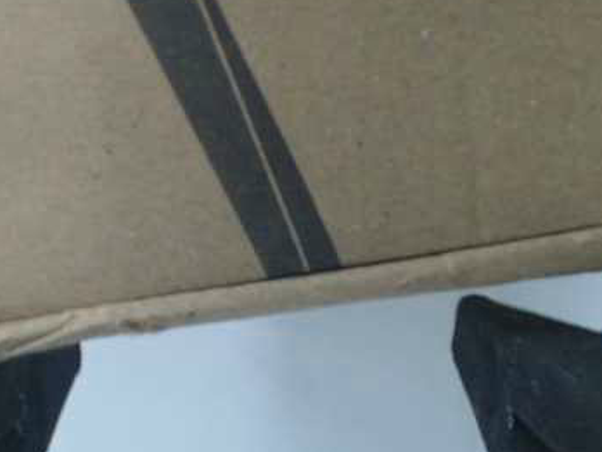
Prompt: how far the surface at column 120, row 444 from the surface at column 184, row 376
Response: 2.3 cm

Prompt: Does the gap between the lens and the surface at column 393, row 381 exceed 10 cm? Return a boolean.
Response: true

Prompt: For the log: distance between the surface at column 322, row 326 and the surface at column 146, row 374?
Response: 4.4 cm

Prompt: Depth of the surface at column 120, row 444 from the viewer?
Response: 27.0 cm

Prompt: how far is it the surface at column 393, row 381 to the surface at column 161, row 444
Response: 5.9 cm

